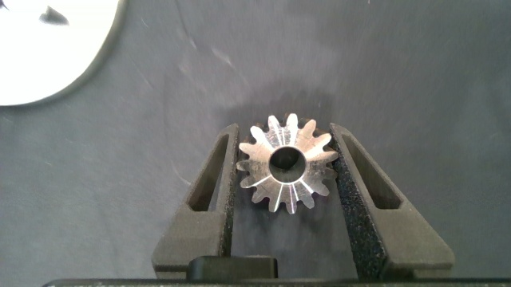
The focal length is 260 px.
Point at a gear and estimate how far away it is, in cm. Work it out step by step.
Location: (293, 172)
Endpoints: (283, 202), (291, 114)
Apparent size = √((291 − 283)² + (202 − 114)²) = 88 px
Real size ≈ 3.8 cm
Depth = focal length × real size / apparent size = 260 × 3.8 / 88 = 11.2 cm
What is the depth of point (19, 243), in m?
0.15
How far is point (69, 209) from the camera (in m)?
0.15
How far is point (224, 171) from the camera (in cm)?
8.8
